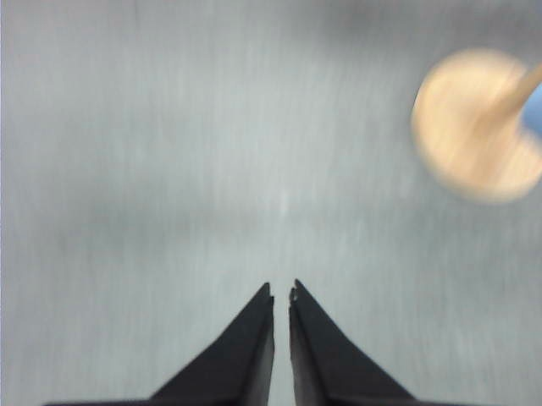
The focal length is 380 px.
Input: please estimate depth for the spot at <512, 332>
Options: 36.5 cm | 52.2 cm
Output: 36.5 cm
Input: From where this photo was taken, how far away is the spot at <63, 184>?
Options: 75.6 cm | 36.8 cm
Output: 36.8 cm
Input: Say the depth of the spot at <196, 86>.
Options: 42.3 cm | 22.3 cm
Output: 42.3 cm
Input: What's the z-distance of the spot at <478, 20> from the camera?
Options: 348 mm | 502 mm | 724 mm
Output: 502 mm
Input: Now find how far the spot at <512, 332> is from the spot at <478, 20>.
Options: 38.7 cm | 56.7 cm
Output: 38.7 cm
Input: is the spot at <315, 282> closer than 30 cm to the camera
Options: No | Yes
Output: No
